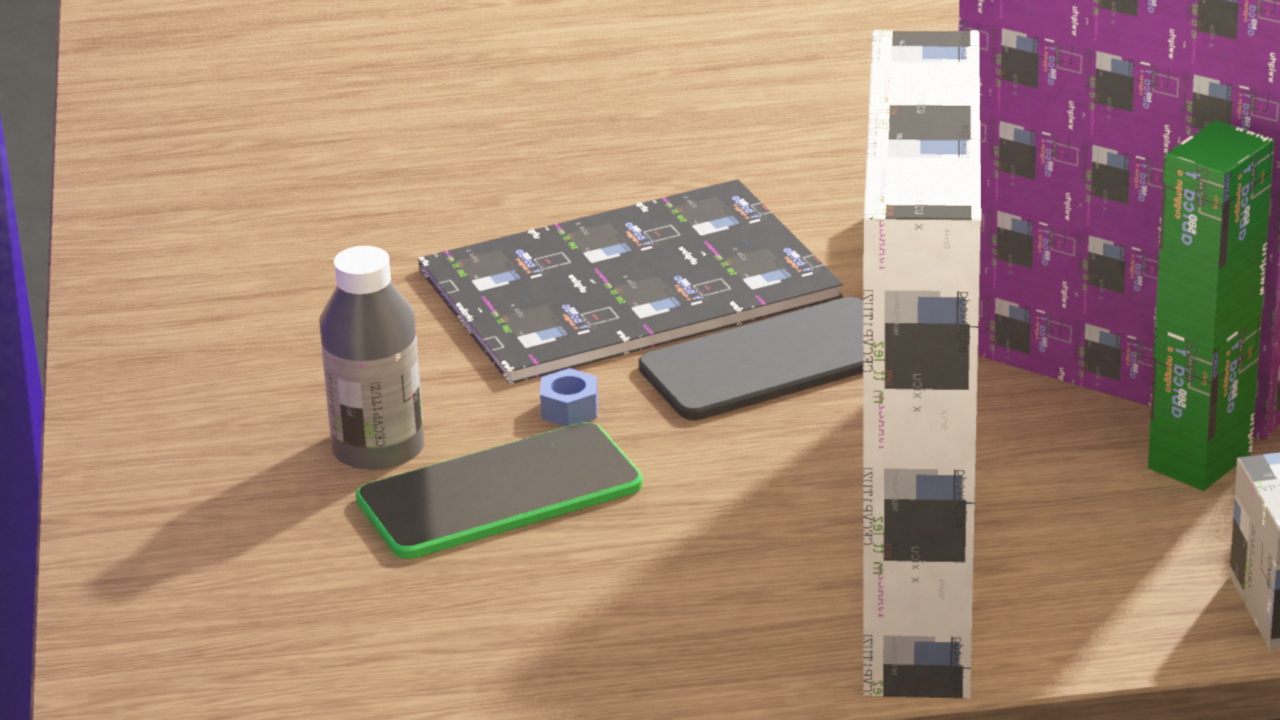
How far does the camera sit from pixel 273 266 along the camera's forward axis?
6.941ft

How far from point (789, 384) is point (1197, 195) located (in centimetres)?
29.4

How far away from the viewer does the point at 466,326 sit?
2044mm

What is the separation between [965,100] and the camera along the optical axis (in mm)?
1671

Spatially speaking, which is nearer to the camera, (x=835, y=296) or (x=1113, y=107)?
(x=1113, y=107)

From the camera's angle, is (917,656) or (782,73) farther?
(782,73)

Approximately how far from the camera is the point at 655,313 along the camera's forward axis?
203.3 centimetres

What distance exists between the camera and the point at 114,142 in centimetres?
226.4

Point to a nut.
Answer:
(568, 397)

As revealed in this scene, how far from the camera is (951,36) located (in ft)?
5.682

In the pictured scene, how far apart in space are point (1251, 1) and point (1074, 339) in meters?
0.255

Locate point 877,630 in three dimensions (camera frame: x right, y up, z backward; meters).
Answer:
(0.119, -0.136, -1.700)

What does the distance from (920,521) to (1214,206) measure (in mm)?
255

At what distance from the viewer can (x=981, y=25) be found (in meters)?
1.884

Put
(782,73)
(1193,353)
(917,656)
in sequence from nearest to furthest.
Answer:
(917,656) < (1193,353) < (782,73)

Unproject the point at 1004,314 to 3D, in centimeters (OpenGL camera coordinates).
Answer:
(21.2, 2.6, -197.1)

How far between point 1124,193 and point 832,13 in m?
0.548

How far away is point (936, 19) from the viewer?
2.378 metres
